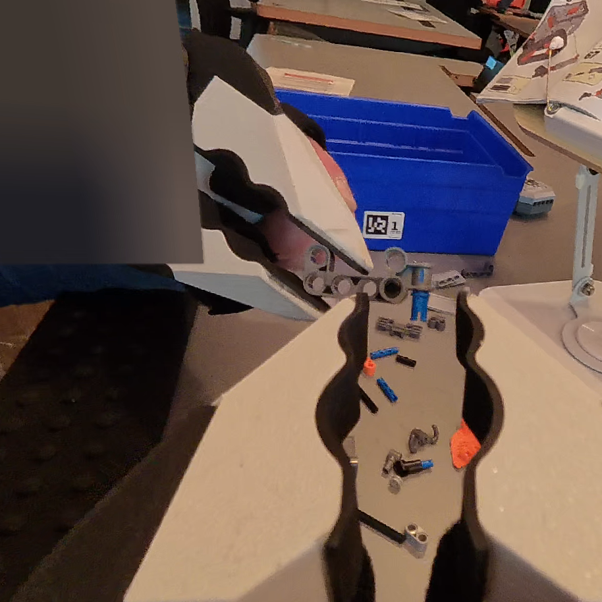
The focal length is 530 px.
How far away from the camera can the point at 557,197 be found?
72.9cm

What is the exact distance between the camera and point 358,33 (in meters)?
1.973

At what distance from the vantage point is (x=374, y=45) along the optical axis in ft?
6.470

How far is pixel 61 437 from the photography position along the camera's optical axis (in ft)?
1.044

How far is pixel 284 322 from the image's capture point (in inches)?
17.72

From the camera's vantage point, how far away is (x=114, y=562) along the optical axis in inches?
2.77

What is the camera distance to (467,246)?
55.4cm

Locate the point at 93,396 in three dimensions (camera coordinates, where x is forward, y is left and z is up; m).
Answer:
(0.346, 0.117, -0.059)

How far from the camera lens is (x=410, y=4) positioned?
8.306 feet

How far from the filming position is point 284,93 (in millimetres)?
668
